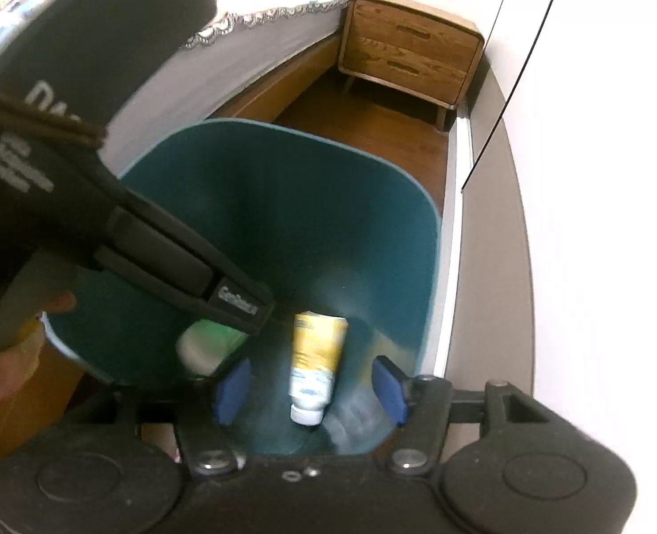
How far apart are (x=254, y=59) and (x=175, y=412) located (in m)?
0.73

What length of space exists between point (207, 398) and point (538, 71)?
0.73 meters

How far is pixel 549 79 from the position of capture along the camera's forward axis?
1.372 feet

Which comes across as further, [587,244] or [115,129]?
[115,129]

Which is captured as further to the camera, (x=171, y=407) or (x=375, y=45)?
(x=375, y=45)

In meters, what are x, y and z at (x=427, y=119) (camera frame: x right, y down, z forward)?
(0.415, -0.623, 1.261)

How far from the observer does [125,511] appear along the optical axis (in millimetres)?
35

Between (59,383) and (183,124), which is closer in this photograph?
(59,383)

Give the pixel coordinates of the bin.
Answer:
(276, 183)

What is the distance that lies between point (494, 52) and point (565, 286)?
103.2cm

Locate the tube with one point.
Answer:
(316,361)

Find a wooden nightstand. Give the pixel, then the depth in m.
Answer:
[409, 63], 1.066 m

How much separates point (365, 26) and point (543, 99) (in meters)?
0.86

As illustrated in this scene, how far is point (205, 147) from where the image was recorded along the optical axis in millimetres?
264

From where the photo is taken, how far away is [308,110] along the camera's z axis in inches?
44.76

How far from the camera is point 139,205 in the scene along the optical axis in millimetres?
96

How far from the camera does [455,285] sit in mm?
657

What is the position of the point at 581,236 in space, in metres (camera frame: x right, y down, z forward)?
(0.269, -0.039, 0.279)

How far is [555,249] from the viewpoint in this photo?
326 mm

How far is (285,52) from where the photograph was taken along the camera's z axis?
0.73 metres

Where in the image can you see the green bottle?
[207,346]
